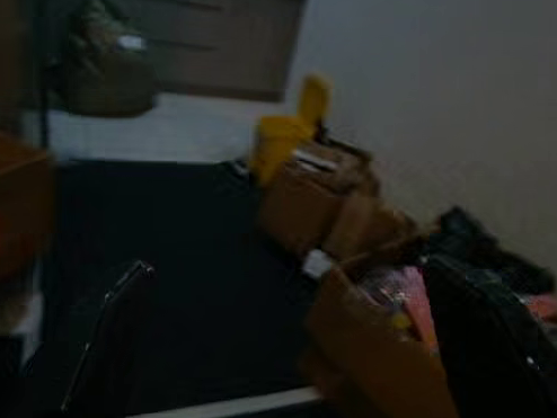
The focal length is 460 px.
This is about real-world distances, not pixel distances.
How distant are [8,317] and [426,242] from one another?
977 millimetres

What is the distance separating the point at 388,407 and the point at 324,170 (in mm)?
706

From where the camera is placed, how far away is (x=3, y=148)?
0.753m

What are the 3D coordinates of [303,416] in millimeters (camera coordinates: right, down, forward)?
(53, 436, 970)

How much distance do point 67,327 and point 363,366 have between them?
2.984 feet

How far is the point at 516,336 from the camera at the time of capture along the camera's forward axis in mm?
79

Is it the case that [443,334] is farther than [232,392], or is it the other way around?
[232,392]

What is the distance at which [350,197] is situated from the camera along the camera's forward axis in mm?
1348

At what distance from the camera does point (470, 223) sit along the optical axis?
1.099 m

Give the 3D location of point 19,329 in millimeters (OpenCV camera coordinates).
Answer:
(-563, 263, 973)

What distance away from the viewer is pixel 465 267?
0.102 m

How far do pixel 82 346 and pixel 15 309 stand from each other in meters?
1.123

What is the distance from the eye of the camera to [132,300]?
0.093 meters

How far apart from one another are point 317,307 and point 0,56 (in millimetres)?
802

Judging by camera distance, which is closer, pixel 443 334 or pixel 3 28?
pixel 443 334

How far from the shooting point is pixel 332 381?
1.006 m

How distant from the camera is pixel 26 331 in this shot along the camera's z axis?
0.974 metres

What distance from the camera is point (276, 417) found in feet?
3.120

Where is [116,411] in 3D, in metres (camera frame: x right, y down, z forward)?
(-0.029, 0.037, 0.081)
